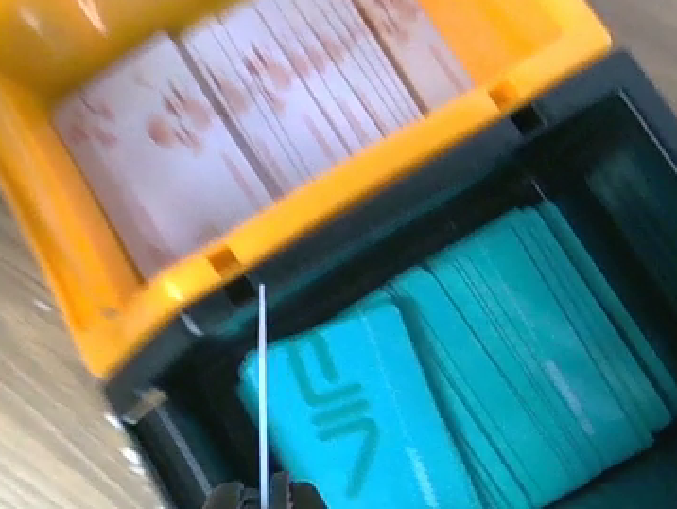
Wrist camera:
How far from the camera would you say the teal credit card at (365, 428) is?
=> The camera sees the teal credit card at (365, 428) at a depth of 247 mm.
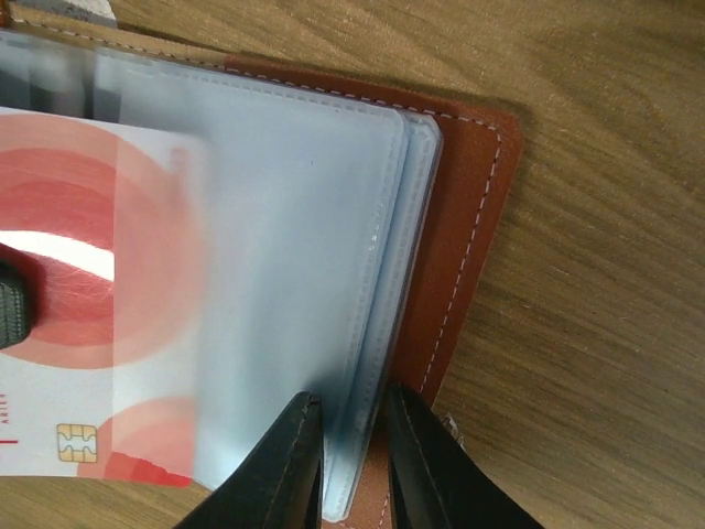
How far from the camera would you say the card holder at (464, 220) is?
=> The camera sees the card holder at (464, 220) at a depth of 83 mm.
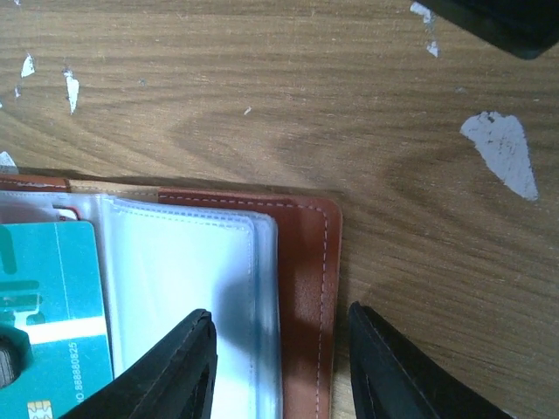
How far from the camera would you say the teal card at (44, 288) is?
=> The camera sees the teal card at (44, 288) at a depth of 119 mm.
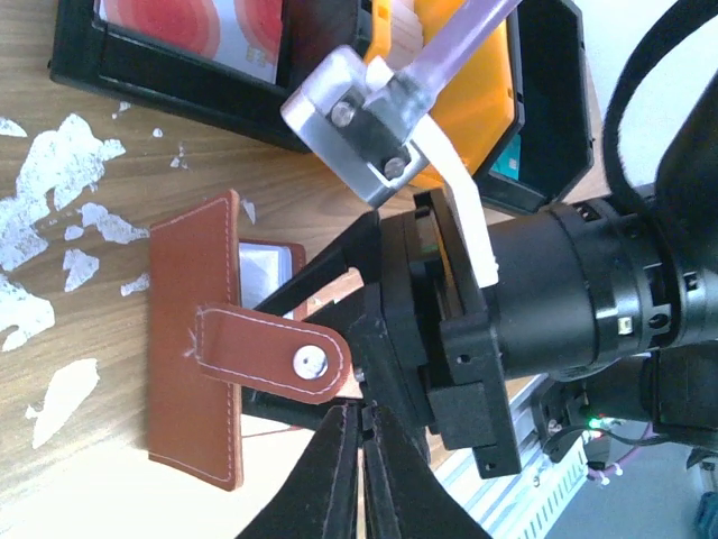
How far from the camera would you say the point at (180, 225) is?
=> The camera sees the point at (180, 225) at a depth of 183 mm.
